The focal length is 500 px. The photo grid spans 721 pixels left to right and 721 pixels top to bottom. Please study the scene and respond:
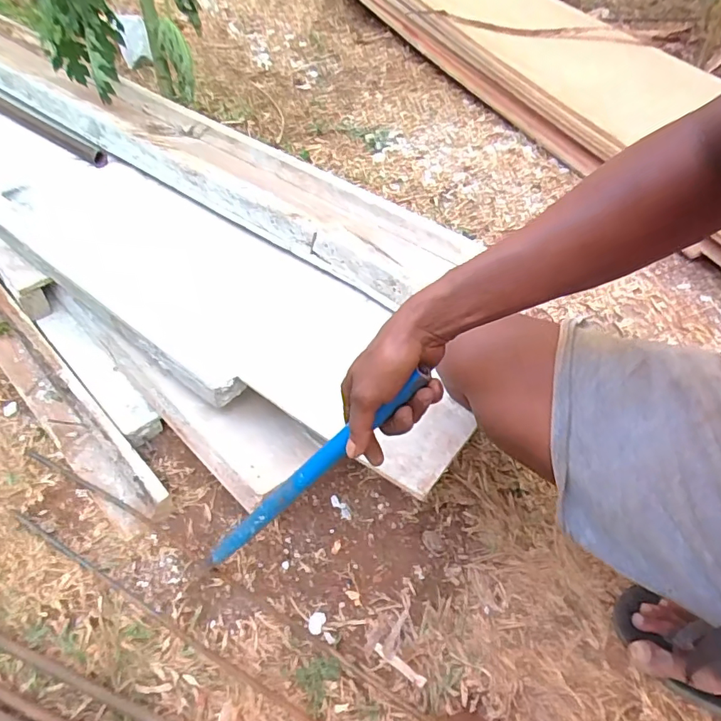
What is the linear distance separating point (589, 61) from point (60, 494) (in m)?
1.63

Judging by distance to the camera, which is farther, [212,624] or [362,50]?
[362,50]

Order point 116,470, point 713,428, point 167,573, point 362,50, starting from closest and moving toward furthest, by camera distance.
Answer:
point 713,428 < point 167,573 < point 116,470 < point 362,50

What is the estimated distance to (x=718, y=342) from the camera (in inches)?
35.13

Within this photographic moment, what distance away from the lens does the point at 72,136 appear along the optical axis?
1.11 meters

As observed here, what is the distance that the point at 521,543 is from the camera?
26.39 inches

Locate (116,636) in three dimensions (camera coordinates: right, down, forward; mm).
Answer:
(-301, 339, 611)

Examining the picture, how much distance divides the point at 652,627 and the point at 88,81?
5.506ft

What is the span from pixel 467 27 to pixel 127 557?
1598 millimetres

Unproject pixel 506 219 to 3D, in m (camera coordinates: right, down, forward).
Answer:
(0.334, -0.323, 1.138)

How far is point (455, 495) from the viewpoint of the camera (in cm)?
72.4

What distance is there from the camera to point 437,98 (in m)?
1.61

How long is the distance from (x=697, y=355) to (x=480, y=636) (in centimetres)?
40.5

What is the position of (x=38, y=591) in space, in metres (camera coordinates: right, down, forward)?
(-0.416, 0.299, 0.641)

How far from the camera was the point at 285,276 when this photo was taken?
34.83 inches

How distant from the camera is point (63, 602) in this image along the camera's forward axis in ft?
2.08

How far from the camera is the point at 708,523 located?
39.7 centimetres

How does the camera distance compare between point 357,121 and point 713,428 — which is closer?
point 713,428

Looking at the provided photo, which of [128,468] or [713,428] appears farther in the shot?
[128,468]

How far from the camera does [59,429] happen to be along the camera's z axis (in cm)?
80.4

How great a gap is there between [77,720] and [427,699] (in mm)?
390

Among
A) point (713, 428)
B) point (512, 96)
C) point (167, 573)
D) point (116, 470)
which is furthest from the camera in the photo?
point (512, 96)

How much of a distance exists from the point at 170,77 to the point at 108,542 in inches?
50.82
